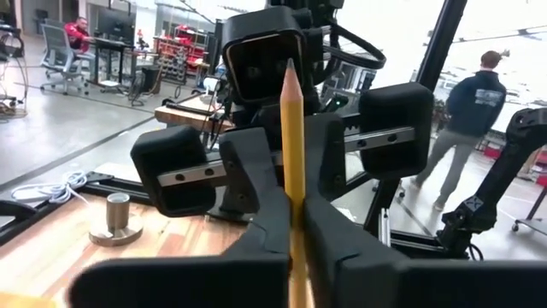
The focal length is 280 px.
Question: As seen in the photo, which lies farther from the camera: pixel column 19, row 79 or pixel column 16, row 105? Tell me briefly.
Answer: The farther one is pixel column 19, row 79.

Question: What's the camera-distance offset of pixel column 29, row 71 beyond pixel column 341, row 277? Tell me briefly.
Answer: My estimate is 4.48 m.

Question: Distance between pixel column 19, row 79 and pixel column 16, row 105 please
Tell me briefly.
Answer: I get 0.95 m.

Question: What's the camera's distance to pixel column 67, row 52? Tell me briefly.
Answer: Estimated at 4.43 m.

